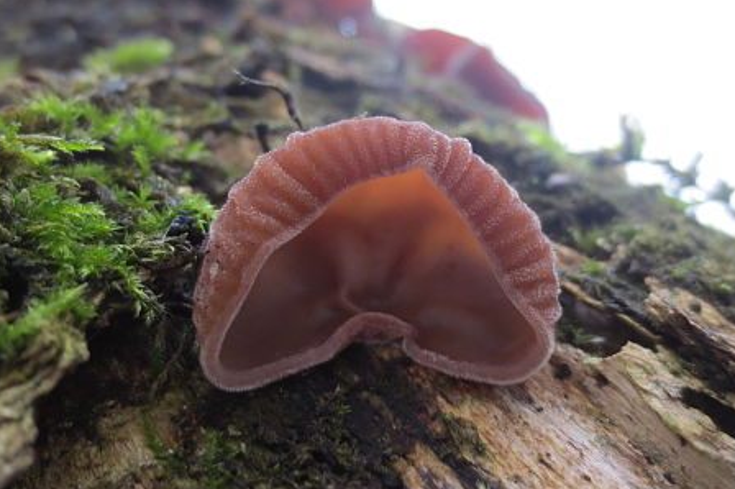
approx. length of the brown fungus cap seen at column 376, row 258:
4.0 centimeters
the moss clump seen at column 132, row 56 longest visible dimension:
1.7 centimeters
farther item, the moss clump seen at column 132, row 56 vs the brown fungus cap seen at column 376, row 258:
The moss clump
